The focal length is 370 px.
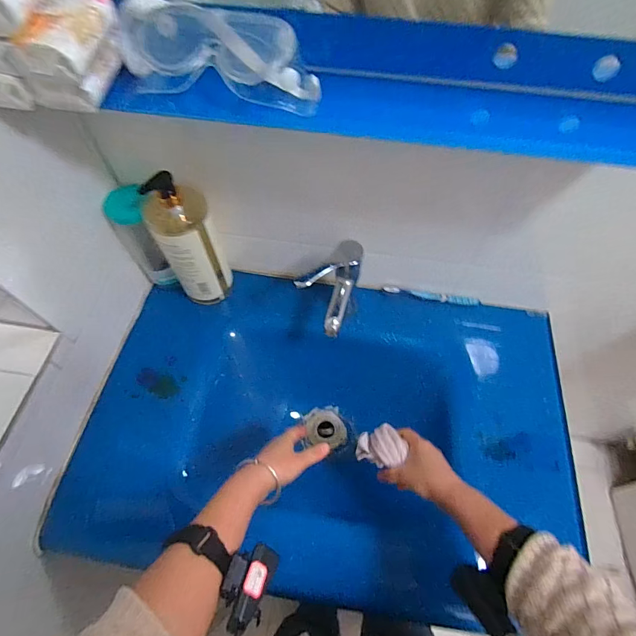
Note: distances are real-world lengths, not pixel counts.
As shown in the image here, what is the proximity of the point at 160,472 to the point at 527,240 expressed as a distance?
2.429 feet

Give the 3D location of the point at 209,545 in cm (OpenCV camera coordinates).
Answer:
(-10.6, 22.2, 36.1)

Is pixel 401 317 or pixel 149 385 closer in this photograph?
pixel 149 385

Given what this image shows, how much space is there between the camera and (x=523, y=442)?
610mm

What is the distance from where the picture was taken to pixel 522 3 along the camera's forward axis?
71.1 cm

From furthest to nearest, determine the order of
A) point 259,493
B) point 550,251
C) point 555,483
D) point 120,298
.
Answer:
point 550,251 → point 120,298 → point 555,483 → point 259,493

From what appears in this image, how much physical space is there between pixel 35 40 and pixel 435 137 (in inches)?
16.48

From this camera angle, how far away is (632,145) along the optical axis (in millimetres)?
387

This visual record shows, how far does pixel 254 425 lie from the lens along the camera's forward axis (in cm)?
71.3

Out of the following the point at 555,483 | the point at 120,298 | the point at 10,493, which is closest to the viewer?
the point at 10,493

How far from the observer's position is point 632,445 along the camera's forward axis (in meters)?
1.18

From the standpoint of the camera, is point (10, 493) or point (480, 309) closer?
point (10, 493)

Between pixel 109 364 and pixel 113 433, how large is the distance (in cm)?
11.8

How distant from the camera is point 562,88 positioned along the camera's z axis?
37.9cm

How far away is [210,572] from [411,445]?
304 millimetres

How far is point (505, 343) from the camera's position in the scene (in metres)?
0.69

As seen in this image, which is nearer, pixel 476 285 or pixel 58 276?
pixel 58 276

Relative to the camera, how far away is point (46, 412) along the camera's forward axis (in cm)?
52.6

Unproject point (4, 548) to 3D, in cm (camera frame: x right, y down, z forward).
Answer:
(-41.8, 30.7, 49.3)

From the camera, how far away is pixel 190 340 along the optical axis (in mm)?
693

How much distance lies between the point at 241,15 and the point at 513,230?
50.4 cm

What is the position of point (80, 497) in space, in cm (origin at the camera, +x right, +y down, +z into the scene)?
(-37.3, 28.2, 58.1)

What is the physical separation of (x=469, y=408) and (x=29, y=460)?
0.68 metres
